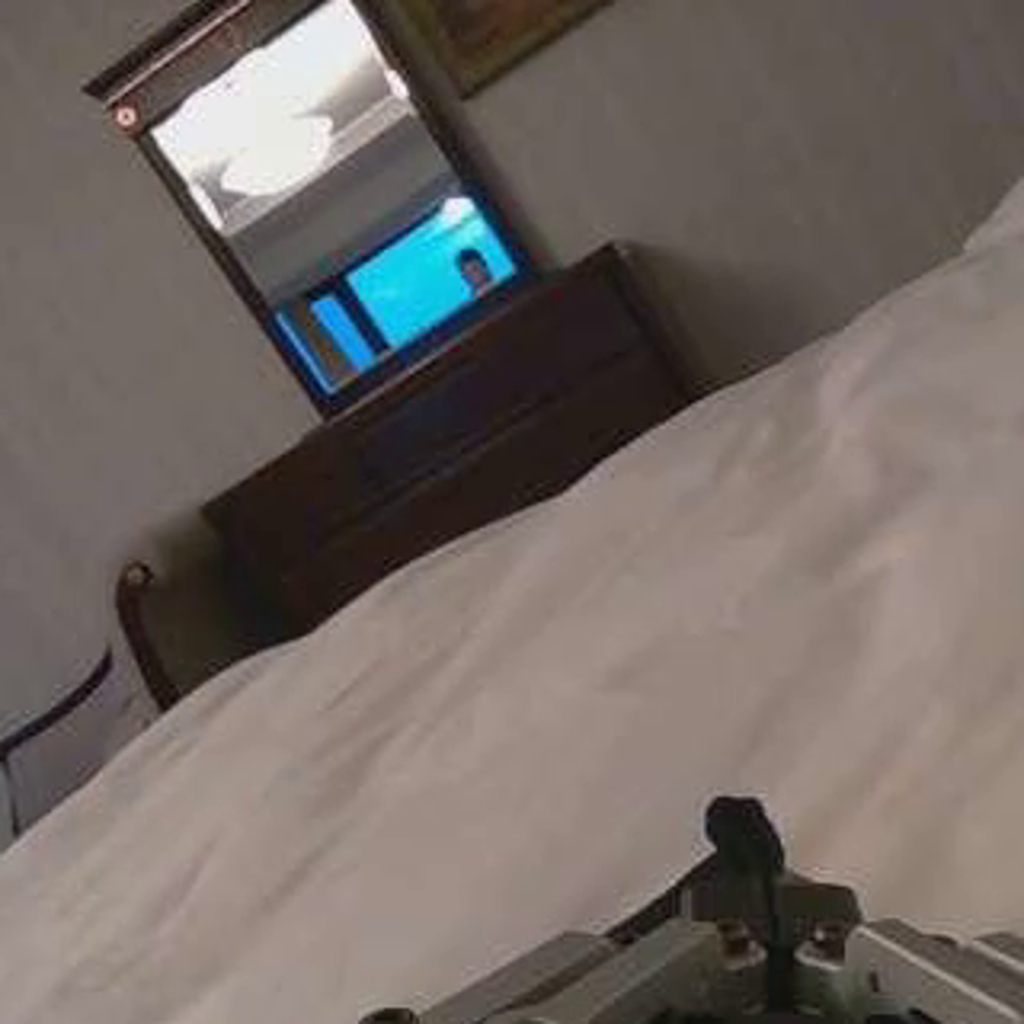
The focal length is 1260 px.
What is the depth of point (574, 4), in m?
3.050
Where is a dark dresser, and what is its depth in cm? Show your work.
Position in the image: (494, 424)
Edge pixels: (245, 588), (650, 313)
Apparent span = sqrt((650 - 245)^2 + (588 - 313)^2) = 490 px
Actual span ≈ 116.3 cm
Distance = focal length * actual span / apparent span = 1260 * 116.3 / 490 = 299.1 cm
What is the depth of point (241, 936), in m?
0.507
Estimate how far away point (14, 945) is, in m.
0.731
